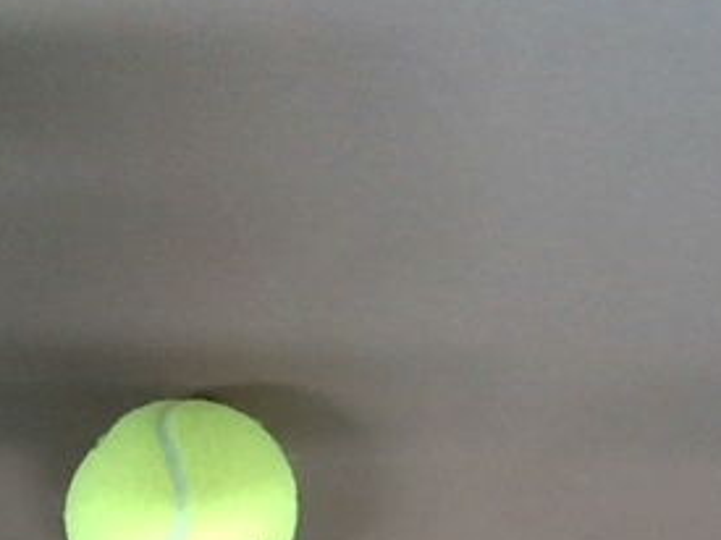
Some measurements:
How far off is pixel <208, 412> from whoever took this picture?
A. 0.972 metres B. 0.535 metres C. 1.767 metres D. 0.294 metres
D. 0.294 metres
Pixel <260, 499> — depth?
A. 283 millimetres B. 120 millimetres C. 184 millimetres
A. 283 millimetres
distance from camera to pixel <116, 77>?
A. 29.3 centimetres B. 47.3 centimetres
A. 29.3 centimetres
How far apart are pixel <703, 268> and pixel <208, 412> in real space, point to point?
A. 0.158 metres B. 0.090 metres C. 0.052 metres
A. 0.158 metres
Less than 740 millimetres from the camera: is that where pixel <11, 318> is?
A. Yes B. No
A. Yes
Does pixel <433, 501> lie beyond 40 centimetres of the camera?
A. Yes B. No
B. No
